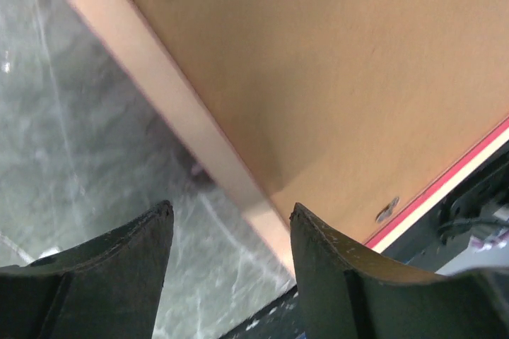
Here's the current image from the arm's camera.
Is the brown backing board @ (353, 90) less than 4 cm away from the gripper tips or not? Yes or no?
No.

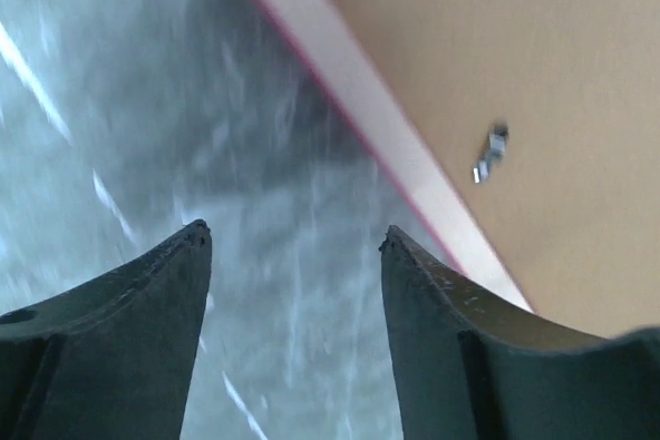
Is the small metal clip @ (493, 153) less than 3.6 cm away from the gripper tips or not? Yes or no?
No.

